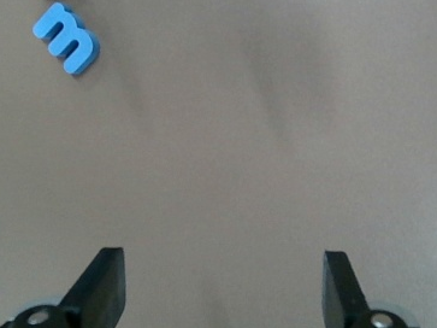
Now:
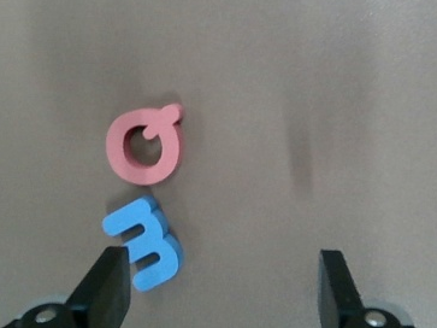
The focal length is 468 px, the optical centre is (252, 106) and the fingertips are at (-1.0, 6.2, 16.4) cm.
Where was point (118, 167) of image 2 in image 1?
out of view
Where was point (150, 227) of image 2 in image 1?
[67, 22]
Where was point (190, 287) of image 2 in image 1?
[110, 64]
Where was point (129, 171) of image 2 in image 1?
out of view
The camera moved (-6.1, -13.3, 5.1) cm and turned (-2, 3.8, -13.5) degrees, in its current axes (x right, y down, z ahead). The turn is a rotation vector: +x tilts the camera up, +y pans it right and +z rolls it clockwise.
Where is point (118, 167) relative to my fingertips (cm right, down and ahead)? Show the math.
In image 1: out of view, so can't triangulate
Depth ≈ 20.0 cm
Right of the camera = (x − centre x) × depth ÷ focal length = (118 − 252) × 20.0 ÷ 468 = -5.7 cm
Down from the camera = (y − centre y) × depth ÷ focal length = (167 − 106) × 20.0 ÷ 468 = 2.6 cm
From the fingertips = (right, down, depth) − fingertips = (-5.7, 2.6, 20.0) − (-1.0, 6.2, 16.4) = (-4.7, -3.6, 3.6) cm
If I closed now, would that point be between the fingertips? no
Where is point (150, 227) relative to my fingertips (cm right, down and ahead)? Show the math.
In image 1: (67, 22)
Lens distortion: small
Corrected for the turn = (67, 22) rotated by (2, -3.8, 13.5) degrees = (57, -44)
Shift in y = -44 − 227 = -271 px
Pixels from centre = -44 − 106 = -150 px
Depth = (focal length × move down − pixels from centre × move ahead) ÷ shift = (468 × (-13.3) − (-150) × 5.1) ÷ (-271) = (-6224.4 − (-765)) ÷ (-271) = -5459.4 ÷ (-271) = 20.1 cm
Right of the camera = (x − centre x) × depth ÷ focal length = (150 − 252) × 20.1 ÷ 468 = -4.4 cm
Down from the camera = (y − centre y) × depth ÷ focal length = (227 − 106) × 20.1 ÷ 468 = 5.2 cm
From the fingertips = (right, down, depth) − fingertips = (-4.4, 5.2, 20.1) − (-1.0, 6.2, 16.4) = (-3.4, -1.0, 3.7) cm
If I closed now, would that point be between the fingertips? no
